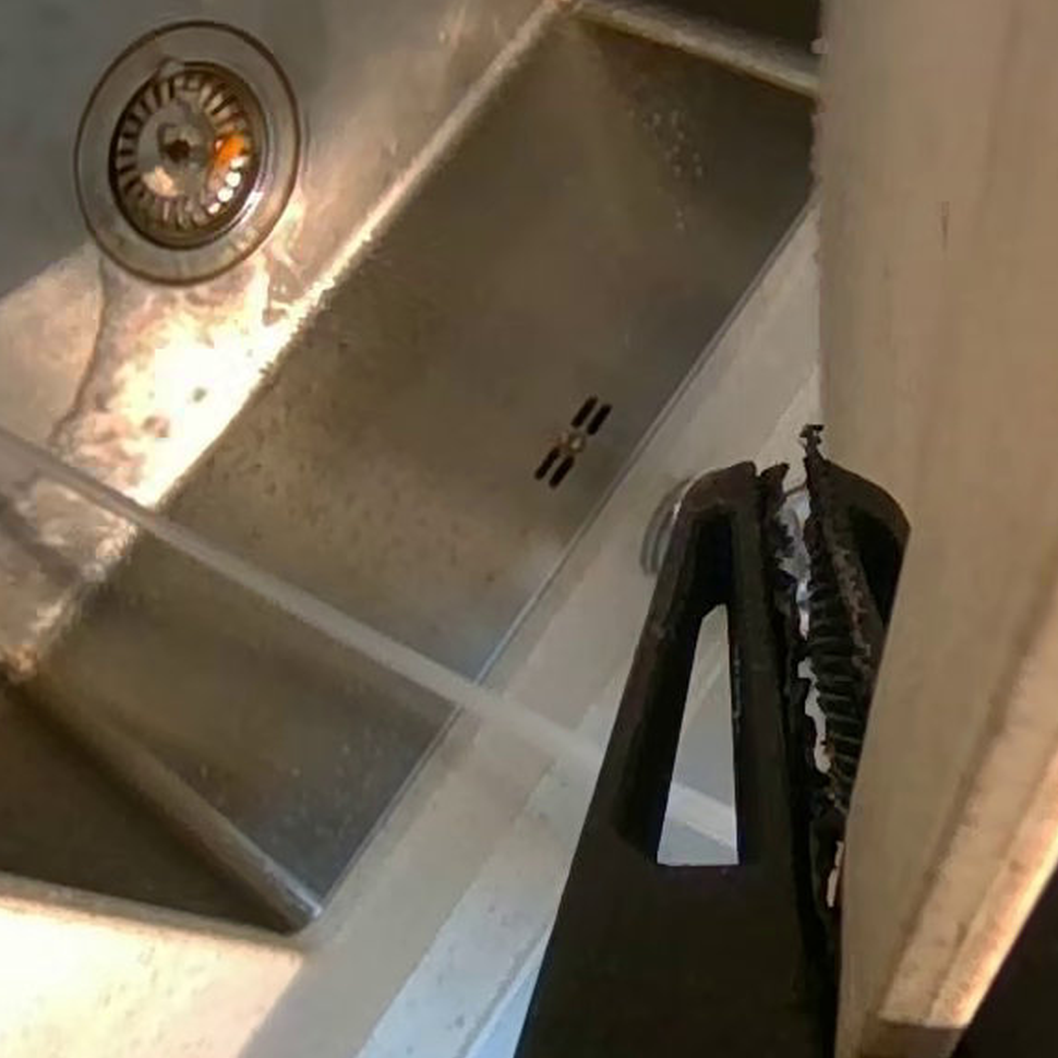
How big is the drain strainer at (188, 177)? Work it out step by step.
Physical size: about 11.3 cm
Edges: (188, 23), (188, 281)
Size in pixels = 281 - 23 = 258 px
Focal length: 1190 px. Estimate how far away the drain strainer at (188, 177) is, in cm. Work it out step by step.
Distance = focal length * physical size / size in pixels = 1190 * 11.3 / 258 = 52.1 cm
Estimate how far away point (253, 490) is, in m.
0.587
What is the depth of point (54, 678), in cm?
56.4
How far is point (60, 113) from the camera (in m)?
0.470
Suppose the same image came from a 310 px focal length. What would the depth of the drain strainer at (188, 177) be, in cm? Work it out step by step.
Distance = focal length * physical size / size in pixels = 310 * 11.3 / 258 = 13.6 cm
